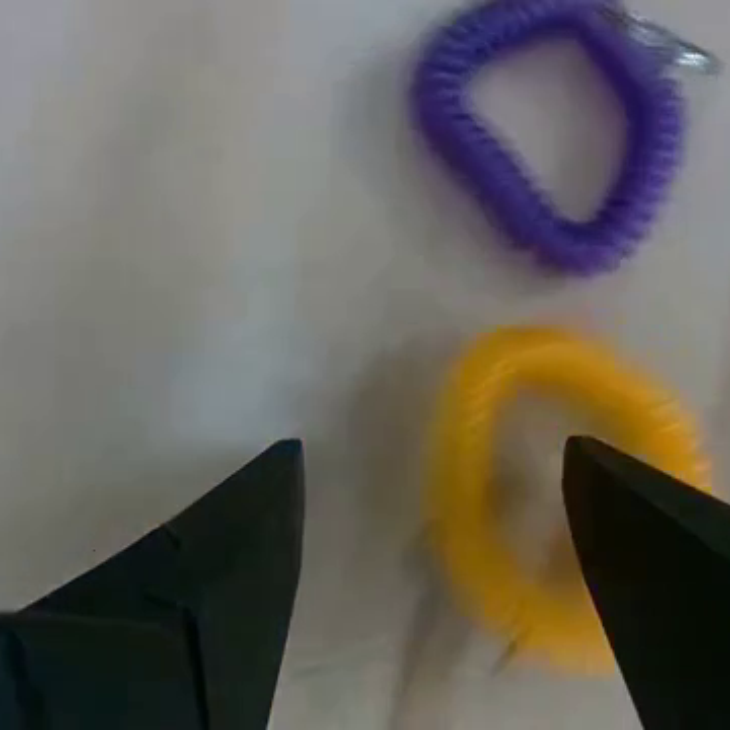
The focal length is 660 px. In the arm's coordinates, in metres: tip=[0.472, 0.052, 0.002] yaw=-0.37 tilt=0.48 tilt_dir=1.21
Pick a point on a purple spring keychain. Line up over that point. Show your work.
Purple spring keychain: at (633, 47)
Where the gripper would land: (446, 471)
Offset right in the picture: about 0.034 m
Offset up in the picture: about 0.076 m
Picture right, in the arm's axes = (cos(yaw), sin(yaw)) = (cos(-0.37), sin(-0.37)) = (0.932, -0.362)
Picture up, in the arm's axes = (-sin(yaw), cos(yaw)) = (0.362, 0.932)
Move = offset right * picture right + offset up * picture up = 0.034 * (0.932, -0.362) + 0.076 * (0.362, 0.932) = (0.059, 0.059) m
Target = tip + move = (0.472, 0.052) + (0.059, 0.059) = (0.531, 0.111) m
Length of the move = sqrt(0.059^2 + 0.059^2) = 0.083 m
Lined up before moving (within 0.02 m)? 0.083 >= 0.02, so no
